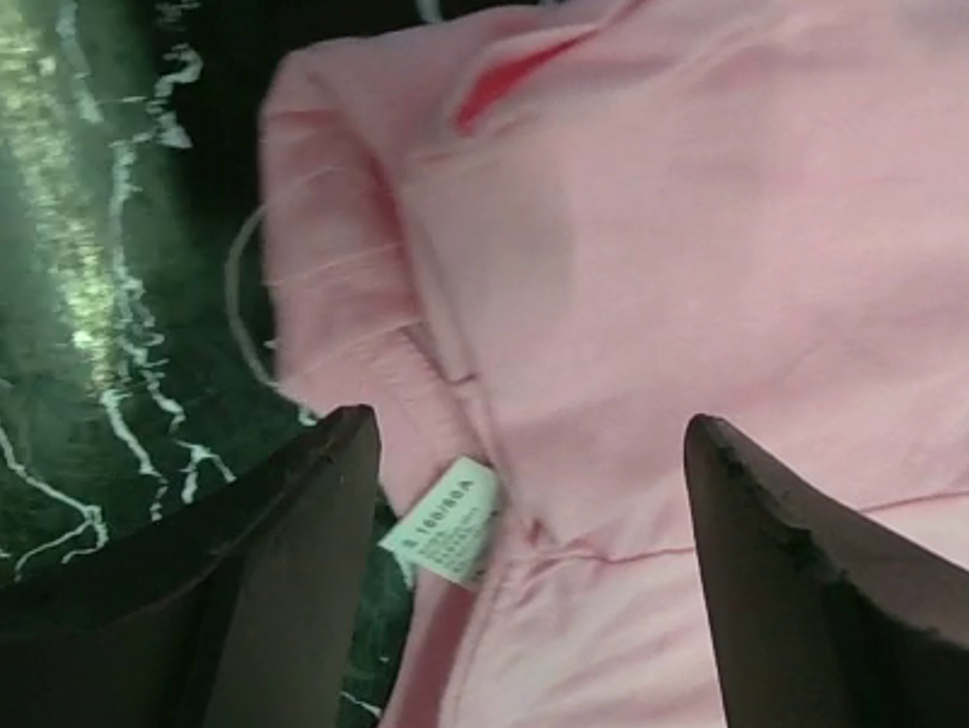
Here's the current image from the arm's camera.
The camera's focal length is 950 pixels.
Input: My fingers vs the pink cloth at (885, 175): how far apart, left to right in inches?
Output: 2.8 right
Input: To grab the white size tag, do I steer left or right?
Output: left
